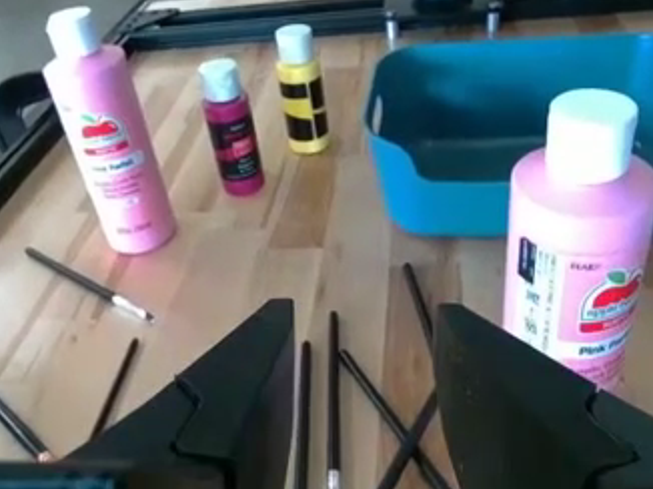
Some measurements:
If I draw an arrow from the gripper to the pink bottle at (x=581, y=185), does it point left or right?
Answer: right
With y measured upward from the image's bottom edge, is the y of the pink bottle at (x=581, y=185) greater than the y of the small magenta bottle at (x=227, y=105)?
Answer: no
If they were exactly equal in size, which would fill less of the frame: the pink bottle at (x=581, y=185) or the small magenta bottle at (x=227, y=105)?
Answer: the small magenta bottle
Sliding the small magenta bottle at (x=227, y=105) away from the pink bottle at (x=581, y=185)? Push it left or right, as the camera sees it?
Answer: left
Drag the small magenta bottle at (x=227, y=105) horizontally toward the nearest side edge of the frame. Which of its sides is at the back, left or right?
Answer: right
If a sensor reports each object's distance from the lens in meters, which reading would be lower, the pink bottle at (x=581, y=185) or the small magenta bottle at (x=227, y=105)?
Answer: the pink bottle
